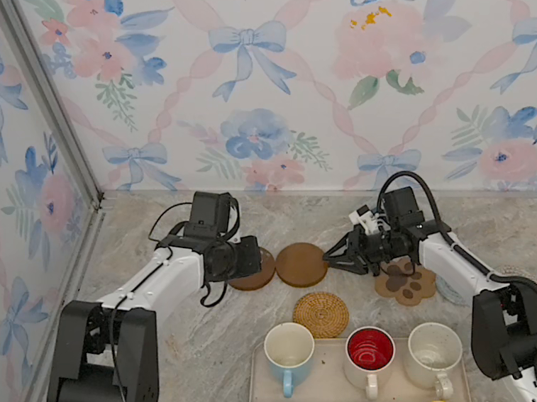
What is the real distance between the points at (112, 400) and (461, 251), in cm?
56.4
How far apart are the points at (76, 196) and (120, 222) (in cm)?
13.1
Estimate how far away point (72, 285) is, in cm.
111.2
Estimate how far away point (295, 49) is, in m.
0.999
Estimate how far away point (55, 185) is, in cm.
110.9
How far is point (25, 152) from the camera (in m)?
1.000
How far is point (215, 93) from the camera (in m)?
1.063
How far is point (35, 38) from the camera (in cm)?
96.5
